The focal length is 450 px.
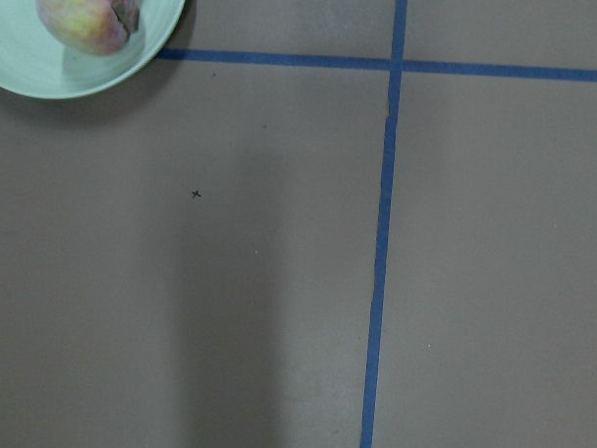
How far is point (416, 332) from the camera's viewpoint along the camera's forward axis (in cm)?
39.0

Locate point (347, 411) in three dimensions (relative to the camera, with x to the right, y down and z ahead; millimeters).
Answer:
(42, 162, 392)

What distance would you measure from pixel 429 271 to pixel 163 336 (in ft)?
0.79

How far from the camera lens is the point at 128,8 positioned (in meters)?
0.37

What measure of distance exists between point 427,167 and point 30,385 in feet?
1.33

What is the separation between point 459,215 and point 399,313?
99 millimetres

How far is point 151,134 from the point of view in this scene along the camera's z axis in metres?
0.41

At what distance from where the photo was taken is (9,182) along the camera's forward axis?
0.41 meters

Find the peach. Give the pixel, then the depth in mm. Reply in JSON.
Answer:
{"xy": [86, 18], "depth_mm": 340}

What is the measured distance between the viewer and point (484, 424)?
1.262 ft

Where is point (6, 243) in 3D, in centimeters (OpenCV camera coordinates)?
(-26.6, 1.7, 41.3)

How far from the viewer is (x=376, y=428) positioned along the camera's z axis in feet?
1.28

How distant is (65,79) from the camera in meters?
0.40

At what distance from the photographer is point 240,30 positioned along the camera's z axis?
0.40 meters

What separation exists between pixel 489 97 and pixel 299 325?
0.836 ft
